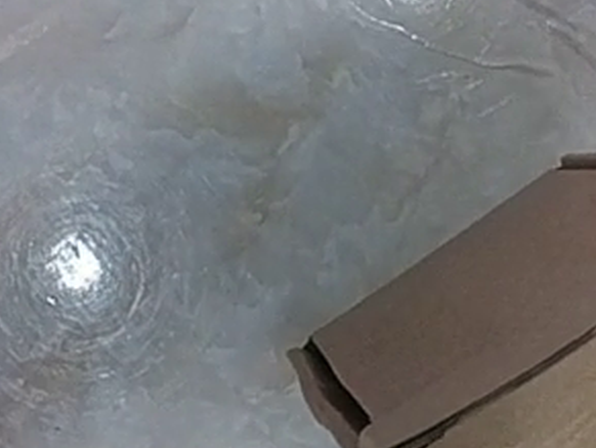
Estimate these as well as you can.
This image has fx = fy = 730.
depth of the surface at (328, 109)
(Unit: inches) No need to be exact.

I'd estimate 10 inches.

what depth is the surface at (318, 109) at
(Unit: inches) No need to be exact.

10 inches from the camera.

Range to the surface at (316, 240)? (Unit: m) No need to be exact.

Close to 0.26 metres.

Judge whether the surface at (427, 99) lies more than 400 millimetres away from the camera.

No.

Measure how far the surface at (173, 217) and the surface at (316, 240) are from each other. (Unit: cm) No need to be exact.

Roughly 5 centimetres.

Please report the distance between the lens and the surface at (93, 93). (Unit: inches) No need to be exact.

About 10 inches.

